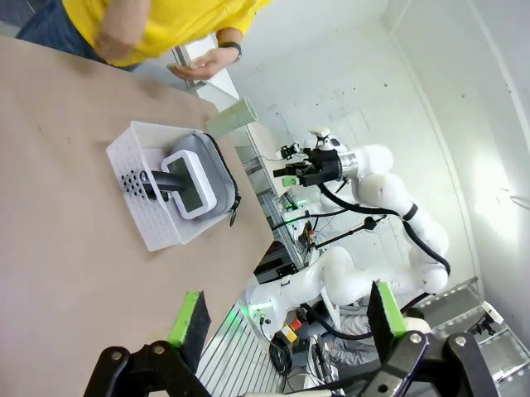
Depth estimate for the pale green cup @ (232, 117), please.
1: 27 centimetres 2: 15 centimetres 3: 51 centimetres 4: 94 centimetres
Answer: 4: 94 centimetres
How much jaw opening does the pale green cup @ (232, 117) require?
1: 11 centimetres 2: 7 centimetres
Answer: 2: 7 centimetres
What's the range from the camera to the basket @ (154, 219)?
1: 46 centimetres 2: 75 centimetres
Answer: 1: 46 centimetres
